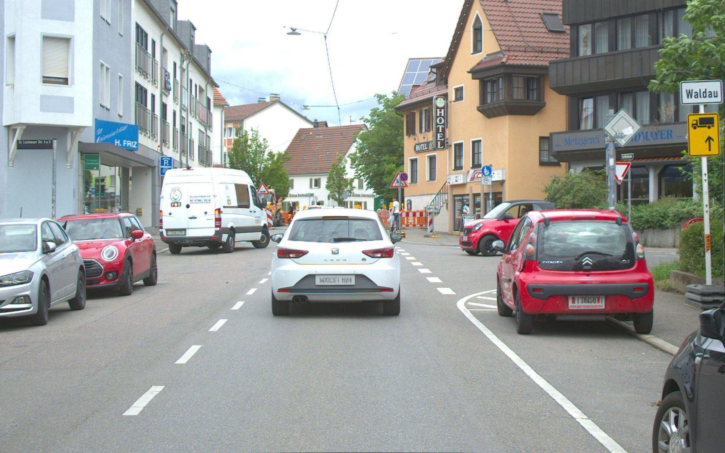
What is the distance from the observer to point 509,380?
11393 millimetres

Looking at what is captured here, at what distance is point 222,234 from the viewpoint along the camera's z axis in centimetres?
3873

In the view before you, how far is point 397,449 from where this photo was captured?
8.08 m

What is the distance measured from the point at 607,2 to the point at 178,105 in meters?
29.4

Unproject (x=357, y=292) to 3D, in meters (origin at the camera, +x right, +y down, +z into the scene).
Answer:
(-0.03, 0.88, 16.33)

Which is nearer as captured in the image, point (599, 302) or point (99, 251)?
point (599, 302)

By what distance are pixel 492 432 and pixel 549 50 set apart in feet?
166

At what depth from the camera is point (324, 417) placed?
9.29 m

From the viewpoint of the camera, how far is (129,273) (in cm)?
2193

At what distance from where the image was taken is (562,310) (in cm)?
1489

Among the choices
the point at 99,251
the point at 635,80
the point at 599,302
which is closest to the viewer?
the point at 599,302

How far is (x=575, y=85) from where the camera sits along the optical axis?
50858 mm

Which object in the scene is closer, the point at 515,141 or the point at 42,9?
the point at 42,9

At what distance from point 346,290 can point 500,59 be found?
43547 millimetres

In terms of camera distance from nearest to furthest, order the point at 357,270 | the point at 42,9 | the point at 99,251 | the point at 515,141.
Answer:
the point at 357,270 → the point at 99,251 → the point at 42,9 → the point at 515,141

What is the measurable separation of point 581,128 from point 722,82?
40757 mm

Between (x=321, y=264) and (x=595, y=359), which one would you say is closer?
(x=595, y=359)

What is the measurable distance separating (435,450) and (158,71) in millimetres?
56639

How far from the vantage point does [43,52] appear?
127ft

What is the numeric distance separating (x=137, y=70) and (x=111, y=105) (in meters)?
5.70

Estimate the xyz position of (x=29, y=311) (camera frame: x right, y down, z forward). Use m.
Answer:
(-4.20, 1.13, 16.44)

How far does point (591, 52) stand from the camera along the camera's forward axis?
5111 centimetres

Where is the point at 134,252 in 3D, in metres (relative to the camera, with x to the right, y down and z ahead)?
(-3.89, 0.52, 22.29)
